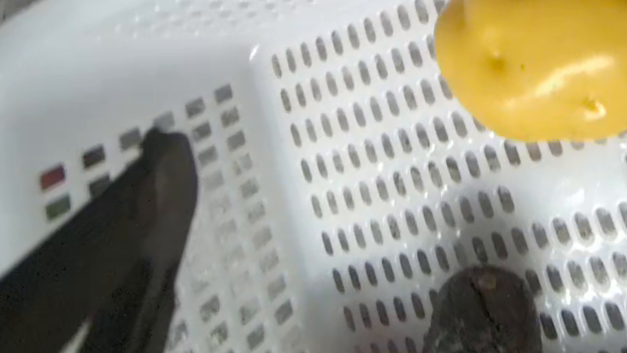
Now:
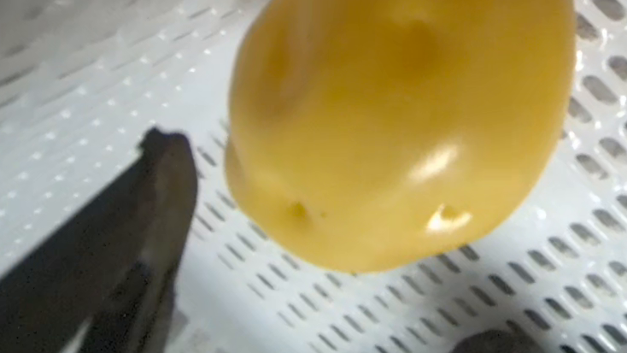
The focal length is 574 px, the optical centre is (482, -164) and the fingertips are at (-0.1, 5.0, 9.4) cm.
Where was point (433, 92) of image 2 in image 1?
out of view
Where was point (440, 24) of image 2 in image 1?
out of view
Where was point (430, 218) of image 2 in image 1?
[580, 102]
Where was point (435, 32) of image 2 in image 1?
out of view
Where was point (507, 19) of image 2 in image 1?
out of view
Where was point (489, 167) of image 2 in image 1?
out of view
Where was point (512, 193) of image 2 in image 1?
out of view
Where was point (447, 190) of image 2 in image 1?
[605, 83]
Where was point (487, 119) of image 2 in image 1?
out of view
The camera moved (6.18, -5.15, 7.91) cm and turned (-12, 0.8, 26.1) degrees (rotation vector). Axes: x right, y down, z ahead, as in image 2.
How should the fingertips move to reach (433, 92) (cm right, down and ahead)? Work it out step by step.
Match in image 1: out of view, so can't triangulate
Estimated depth ≈ 10.4 cm
Right of the camera ≈ -0.9 cm
Down from the camera ≈ 4.4 cm
From the fingertips = (right, down, depth) - fingertips = (-0.9, 4.4, 10.4) - (-0.1, 5.0, 9.4) = (-0.8, -0.6, 1.0) cm
Between the fingers? maybe
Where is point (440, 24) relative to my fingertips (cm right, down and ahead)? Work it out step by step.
Match in image 1: out of view, so can't triangulate
Estimated depth ≈ 10.5 cm
Right of the camera ≈ -0.8 cm
Down from the camera ≈ 3.2 cm
From the fingertips = (right, down, depth) - fingertips = (-0.8, 3.2, 10.5) - (-0.1, 5.0, 9.4) = (-0.7, -1.8, 1.1) cm
Between the fingers? no
